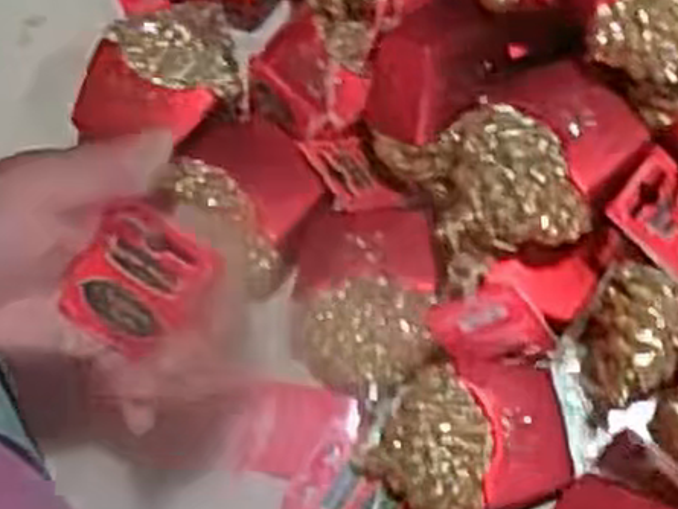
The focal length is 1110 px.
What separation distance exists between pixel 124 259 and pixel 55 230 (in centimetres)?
2.8

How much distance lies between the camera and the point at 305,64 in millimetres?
572

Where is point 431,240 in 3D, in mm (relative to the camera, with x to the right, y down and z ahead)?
(46, -7, 541)

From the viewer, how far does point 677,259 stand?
0.47 metres

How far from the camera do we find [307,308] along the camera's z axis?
0.53m

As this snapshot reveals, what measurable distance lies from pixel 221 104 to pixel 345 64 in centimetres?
6.7

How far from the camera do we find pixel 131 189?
14.92 inches

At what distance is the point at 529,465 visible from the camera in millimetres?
503

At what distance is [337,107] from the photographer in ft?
1.83

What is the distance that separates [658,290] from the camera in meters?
0.48

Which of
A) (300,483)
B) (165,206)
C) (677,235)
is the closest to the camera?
(165,206)

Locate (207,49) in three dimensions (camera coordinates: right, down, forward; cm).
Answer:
(-6.7, -10.5, 57.5)

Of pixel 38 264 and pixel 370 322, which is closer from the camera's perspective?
pixel 38 264

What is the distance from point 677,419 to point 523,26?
20.3cm

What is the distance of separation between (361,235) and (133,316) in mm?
164

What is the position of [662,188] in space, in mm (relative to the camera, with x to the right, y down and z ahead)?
(143, -30, 483)

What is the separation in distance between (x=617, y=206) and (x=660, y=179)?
0.03 metres

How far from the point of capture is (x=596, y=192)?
18.74 inches

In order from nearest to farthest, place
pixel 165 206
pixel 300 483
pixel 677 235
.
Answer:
pixel 165 206
pixel 677 235
pixel 300 483

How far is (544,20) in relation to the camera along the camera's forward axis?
0.53 metres

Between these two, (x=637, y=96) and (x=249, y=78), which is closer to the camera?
(x=637, y=96)

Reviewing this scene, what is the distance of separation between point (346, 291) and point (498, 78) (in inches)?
4.90
